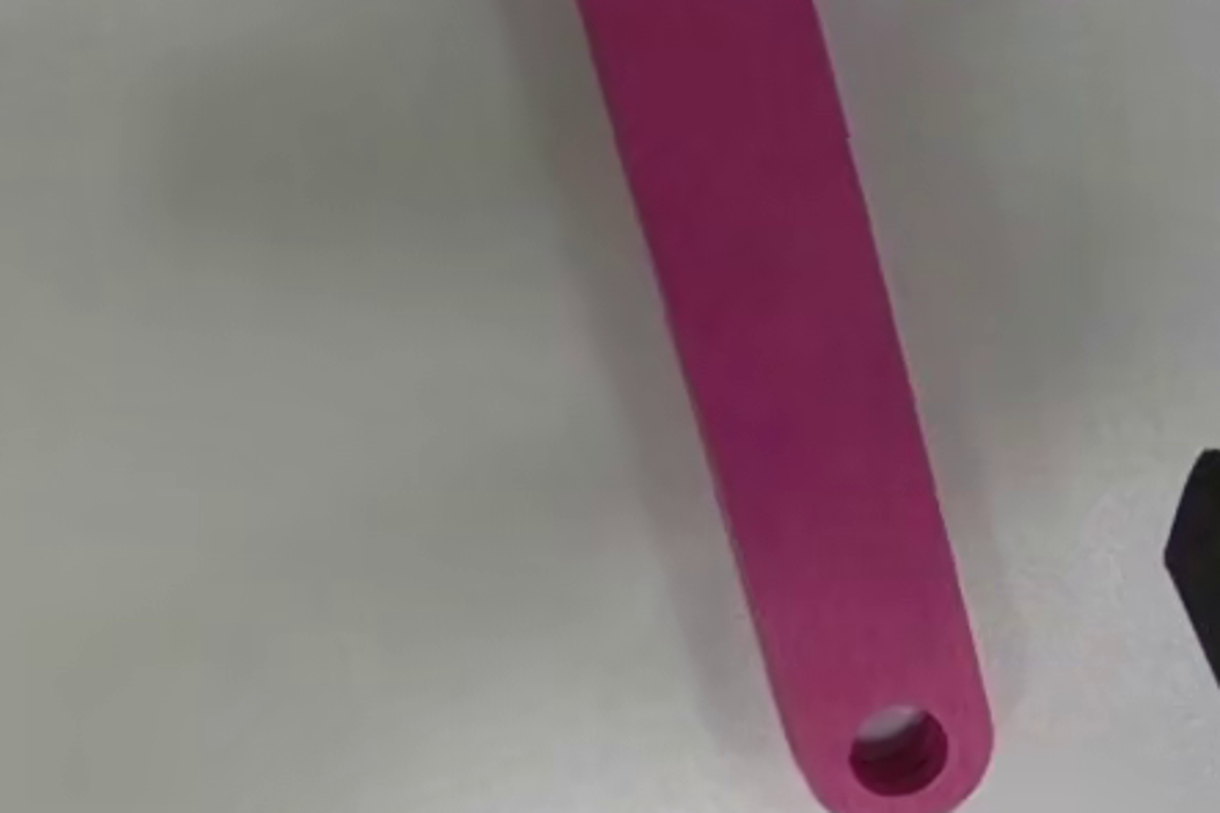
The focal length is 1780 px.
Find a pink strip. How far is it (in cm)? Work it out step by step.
Location: (800, 343)
Endpoints: (644, 232), (851, 173)
Span in the image = sqrt((851 - 644)**2 + (232 - 173)**2) = 215 px
Actual span ~ 1.8 cm
Depth = focal length * actual span / span in the image = 1780 * 1.8 / 215 = 14.9 cm
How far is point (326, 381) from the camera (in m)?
0.160
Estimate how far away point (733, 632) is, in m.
0.168
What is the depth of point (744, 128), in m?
0.146
